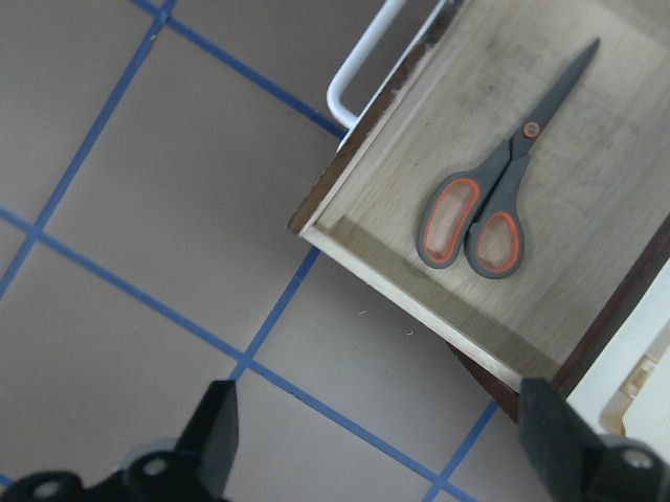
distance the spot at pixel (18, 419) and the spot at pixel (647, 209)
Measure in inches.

That's roughly 23.4in.

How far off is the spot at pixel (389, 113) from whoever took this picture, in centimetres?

I'd say 29.8cm.

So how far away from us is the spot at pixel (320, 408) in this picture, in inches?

Its depth is about 19.0in.

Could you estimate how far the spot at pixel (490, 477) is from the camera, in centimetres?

Estimated at 48.9cm.

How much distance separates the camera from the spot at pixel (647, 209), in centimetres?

About 34.9cm.

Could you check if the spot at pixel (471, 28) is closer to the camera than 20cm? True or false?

false

